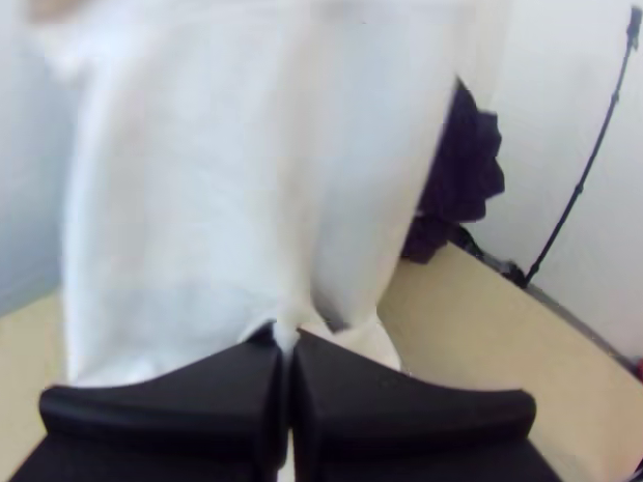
> how far away is point (x=0, y=306) from the camera in this shot
Tell me briefly.
In this image, the depth of point (x=0, y=306) is roughly 0.380 metres.
> the camera and point (x=495, y=242) more than 1 metre apart? Reply YES or NO.
YES
> Which is further into the scene, point (x=387, y=317) or point (x=548, y=300)? Tell me briefly.
Of point (x=387, y=317) and point (x=548, y=300), the camera is farther from point (x=548, y=300).
> Need depth of point (x=18, y=400) from the camera. Tell me briefly.
Relative to the camera, point (x=18, y=400) sits at a depth of 0.230 metres.
